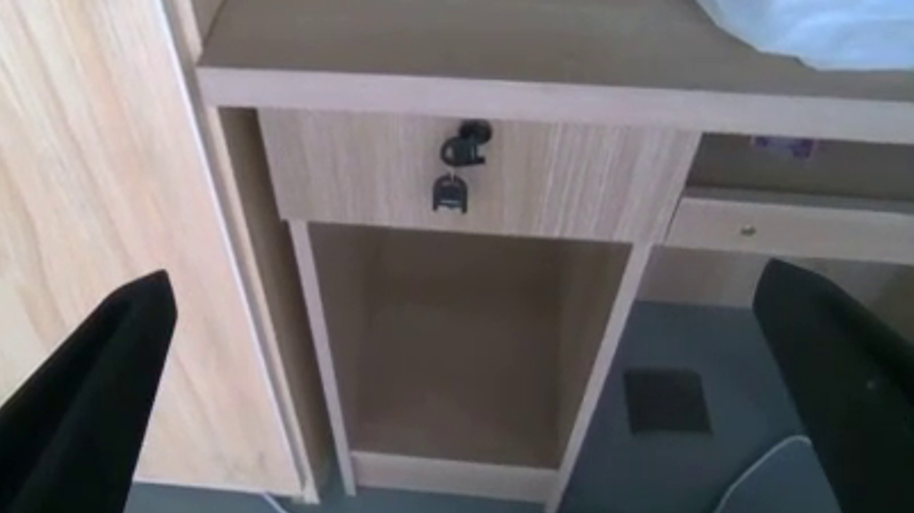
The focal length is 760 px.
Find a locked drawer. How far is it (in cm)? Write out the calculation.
Pixel: (370, 169)
Opposite edges: (271, 166), (679, 186)
Size in the image = √((679 − 271)² + (186 − 166)²) = 408 px
True size ≈ 28.6 cm
Depth = focal length × true size ÷ size in the image = 760 × 28.6 ÷ 408 = 53.3 cm
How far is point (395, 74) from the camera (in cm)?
46.3
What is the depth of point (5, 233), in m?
0.603
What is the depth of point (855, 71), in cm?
45.9
